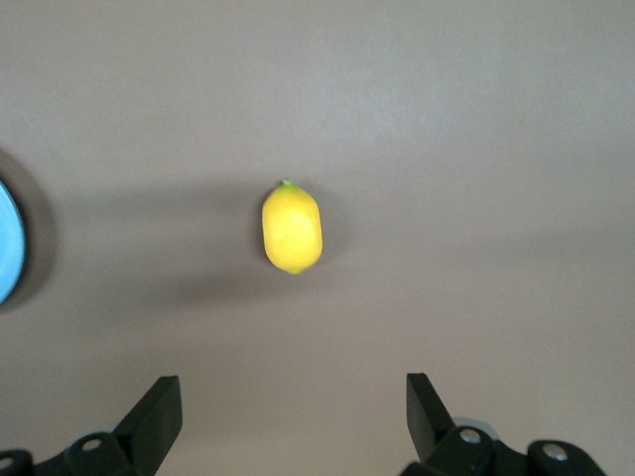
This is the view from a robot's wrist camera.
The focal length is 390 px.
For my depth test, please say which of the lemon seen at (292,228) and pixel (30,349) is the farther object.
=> pixel (30,349)
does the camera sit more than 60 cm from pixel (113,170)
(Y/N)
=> N
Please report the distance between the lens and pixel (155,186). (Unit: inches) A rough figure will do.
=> about 16 in
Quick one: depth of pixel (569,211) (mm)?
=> about 435 mm
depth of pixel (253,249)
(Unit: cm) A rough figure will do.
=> about 42 cm
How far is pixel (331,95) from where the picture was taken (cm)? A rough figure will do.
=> about 39 cm
